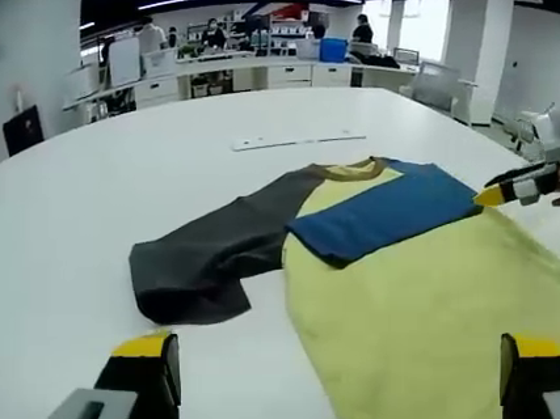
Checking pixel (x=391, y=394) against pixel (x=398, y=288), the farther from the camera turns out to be pixel (x=398, y=288).
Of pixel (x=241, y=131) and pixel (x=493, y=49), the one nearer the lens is pixel (x=241, y=131).
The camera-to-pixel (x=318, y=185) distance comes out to 16.1 inches.
